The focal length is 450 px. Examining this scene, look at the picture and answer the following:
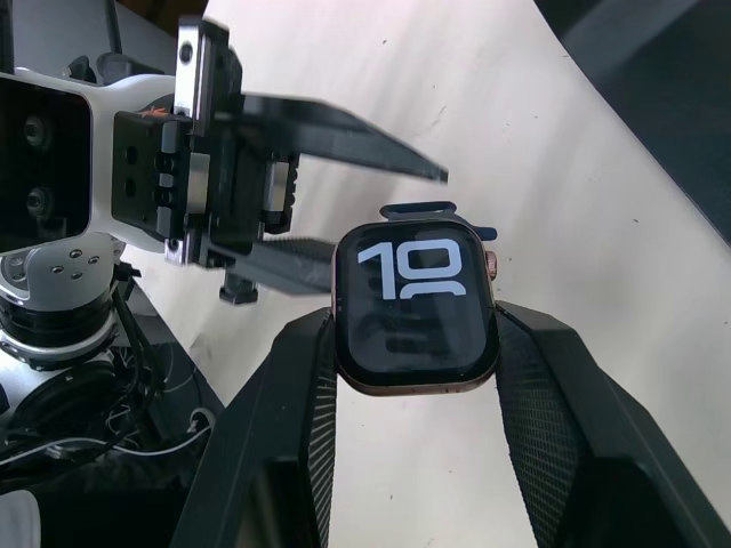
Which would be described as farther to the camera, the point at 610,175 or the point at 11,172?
the point at 610,175

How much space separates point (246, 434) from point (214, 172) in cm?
10.4

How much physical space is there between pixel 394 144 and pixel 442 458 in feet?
0.431

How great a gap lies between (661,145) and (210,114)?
15.4 cm

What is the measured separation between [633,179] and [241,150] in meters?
0.141

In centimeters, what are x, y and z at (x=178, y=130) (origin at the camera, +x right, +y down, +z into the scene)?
(-5.8, -4.4, 13.7)

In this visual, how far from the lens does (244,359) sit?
0.310m

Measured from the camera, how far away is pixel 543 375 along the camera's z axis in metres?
0.069

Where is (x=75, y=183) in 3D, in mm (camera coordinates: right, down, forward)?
(-92, -29, 139)

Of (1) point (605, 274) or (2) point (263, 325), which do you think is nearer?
(1) point (605, 274)

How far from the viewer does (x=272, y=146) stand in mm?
145

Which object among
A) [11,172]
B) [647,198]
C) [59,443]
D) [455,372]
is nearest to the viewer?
[455,372]

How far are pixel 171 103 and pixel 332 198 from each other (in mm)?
136

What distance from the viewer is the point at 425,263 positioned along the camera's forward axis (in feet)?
0.321

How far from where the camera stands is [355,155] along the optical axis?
13.3 centimetres

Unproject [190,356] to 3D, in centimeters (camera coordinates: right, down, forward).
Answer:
(-14.5, 6.8, 36.3)

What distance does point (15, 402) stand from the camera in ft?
0.910

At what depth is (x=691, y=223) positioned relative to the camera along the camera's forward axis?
0.486 ft

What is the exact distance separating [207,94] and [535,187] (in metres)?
0.135

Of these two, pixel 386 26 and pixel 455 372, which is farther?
pixel 386 26

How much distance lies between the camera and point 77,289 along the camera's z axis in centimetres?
23.8

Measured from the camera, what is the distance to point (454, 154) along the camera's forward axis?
0.743 ft

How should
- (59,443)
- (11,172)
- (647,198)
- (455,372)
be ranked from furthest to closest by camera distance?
(59,443) > (647,198) > (11,172) > (455,372)
